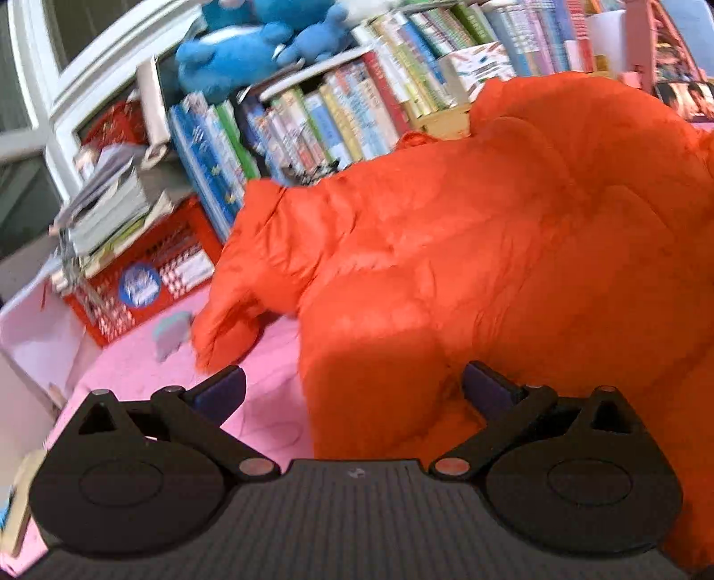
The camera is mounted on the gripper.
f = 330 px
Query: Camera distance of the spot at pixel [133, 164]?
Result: About 40.4 cm.
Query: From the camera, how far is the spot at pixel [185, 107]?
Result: About 40.9 cm.
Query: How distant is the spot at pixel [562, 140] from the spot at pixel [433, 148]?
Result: About 11.5 cm.
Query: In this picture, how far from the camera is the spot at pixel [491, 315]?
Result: About 14.9 cm.
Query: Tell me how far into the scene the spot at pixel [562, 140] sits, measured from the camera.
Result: About 20.9 cm.
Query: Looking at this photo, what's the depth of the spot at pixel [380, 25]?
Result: About 45.3 cm.
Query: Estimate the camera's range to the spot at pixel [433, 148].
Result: About 27.3 cm.
